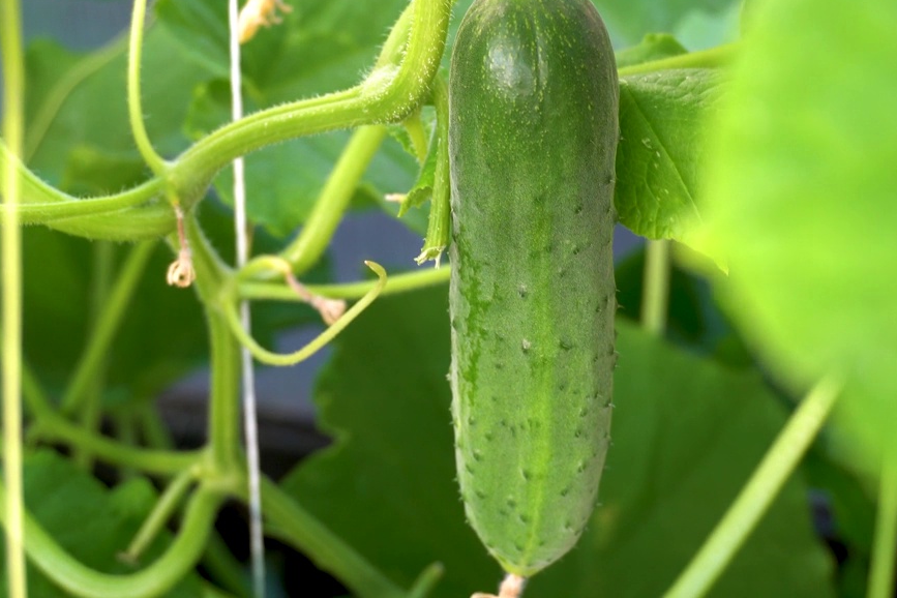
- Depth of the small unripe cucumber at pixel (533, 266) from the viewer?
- Approx. 34.0 cm
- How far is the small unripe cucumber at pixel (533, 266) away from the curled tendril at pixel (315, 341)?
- Approx. 6.4 cm
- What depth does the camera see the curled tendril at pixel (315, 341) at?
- Approx. 38.4 cm
